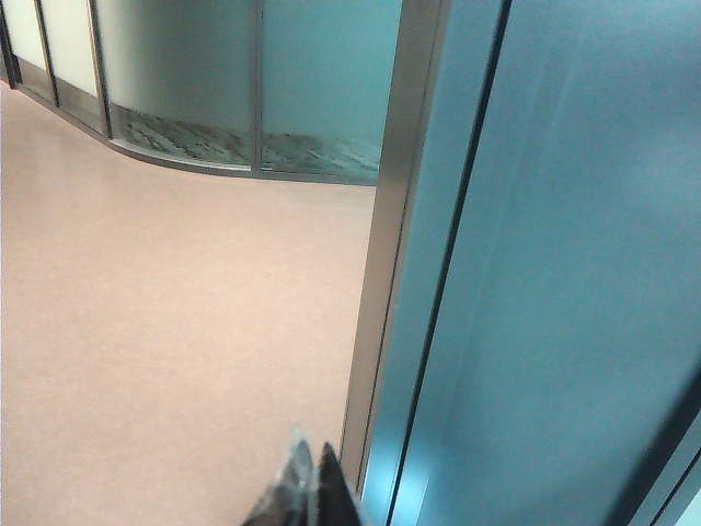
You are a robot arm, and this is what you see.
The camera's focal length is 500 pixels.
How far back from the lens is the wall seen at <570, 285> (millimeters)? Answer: The depth is 310 mm.
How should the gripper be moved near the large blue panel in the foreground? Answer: The gripper should be moved slowly and kept clear of the panel to avoid scratching or striking its surface.
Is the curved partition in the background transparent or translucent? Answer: The curved partition appears translucent.
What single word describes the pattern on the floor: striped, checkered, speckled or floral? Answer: Speckled
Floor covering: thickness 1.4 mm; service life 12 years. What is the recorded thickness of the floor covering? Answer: The recorded thickness of the floor covering is 1.4 mm.
